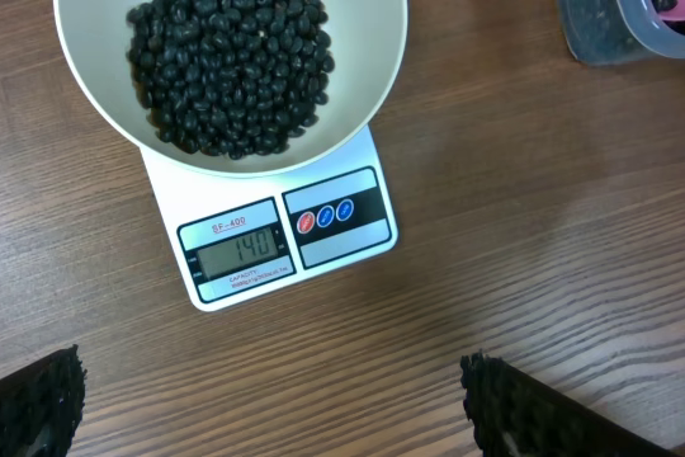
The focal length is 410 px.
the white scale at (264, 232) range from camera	28.0cm
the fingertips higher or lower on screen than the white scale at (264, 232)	lower
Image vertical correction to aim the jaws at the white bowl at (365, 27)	up
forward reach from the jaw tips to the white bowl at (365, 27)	19.3cm
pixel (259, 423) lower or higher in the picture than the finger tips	lower
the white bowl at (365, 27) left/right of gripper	right
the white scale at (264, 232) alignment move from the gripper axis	left 1.3cm; down 5.3cm
